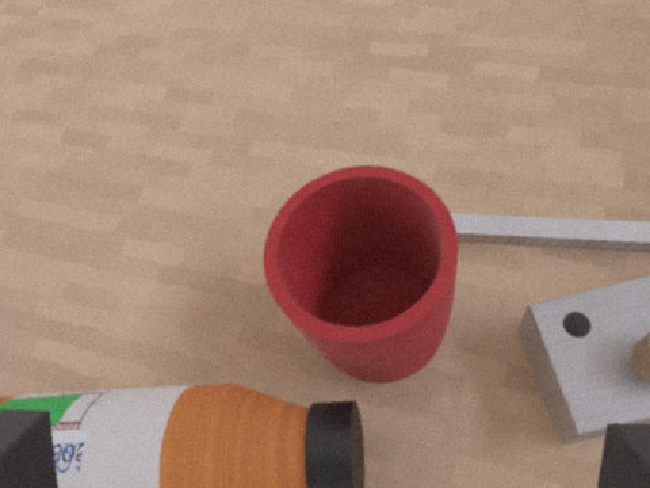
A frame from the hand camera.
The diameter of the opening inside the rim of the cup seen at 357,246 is 4.6cm.
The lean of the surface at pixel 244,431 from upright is 65°.
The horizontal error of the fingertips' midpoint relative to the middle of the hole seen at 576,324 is 7.8cm.
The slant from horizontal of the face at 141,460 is 6°.
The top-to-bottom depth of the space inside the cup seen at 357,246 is 5.9cm.
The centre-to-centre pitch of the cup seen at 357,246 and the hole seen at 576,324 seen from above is 6.4cm.
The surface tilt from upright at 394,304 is 90°.
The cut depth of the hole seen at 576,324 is 1.6cm.
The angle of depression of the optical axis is 61°.
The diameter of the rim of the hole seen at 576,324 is 0.8cm.
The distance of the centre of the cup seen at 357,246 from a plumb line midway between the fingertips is 5.7cm.
